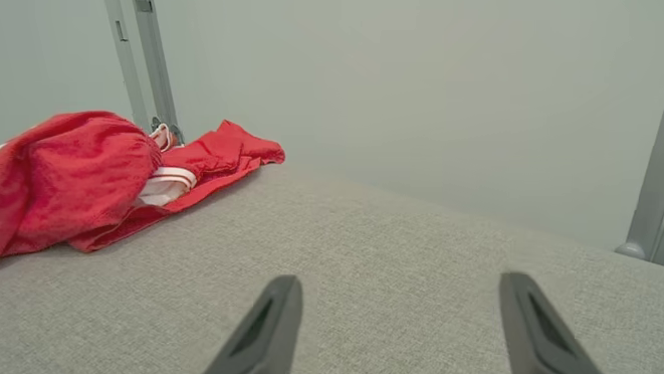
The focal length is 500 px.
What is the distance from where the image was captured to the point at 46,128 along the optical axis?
0.40m

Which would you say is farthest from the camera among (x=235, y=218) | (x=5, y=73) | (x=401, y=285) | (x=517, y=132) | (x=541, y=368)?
(x=5, y=73)

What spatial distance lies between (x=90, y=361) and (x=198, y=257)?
10.9 cm

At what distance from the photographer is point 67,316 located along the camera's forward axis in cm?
32.0

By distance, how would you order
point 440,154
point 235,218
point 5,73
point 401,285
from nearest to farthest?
point 401,285 < point 235,218 < point 440,154 < point 5,73

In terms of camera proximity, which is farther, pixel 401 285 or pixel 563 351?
pixel 401 285

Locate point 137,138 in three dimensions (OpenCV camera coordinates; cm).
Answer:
(-15.8, -3.8, 43.0)

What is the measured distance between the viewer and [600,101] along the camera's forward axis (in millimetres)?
603

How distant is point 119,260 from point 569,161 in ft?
1.82

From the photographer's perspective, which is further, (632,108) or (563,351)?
(632,108)

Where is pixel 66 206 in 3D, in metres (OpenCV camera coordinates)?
(-0.193, 0.016, 0.382)

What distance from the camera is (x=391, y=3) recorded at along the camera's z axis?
75.1cm

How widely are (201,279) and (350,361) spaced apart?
132 mm

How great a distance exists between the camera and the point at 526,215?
27.86 inches

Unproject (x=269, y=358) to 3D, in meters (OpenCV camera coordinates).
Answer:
(-0.011, 0.030, 0.084)

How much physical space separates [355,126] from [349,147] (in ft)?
0.14

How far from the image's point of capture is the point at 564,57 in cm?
61.7

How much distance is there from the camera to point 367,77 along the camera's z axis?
0.82 meters

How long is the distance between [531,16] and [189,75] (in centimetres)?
72.1

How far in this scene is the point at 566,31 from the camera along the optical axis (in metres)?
0.61

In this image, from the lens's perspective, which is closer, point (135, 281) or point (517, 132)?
point (135, 281)

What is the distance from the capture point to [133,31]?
3.413 ft

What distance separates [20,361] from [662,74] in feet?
2.17
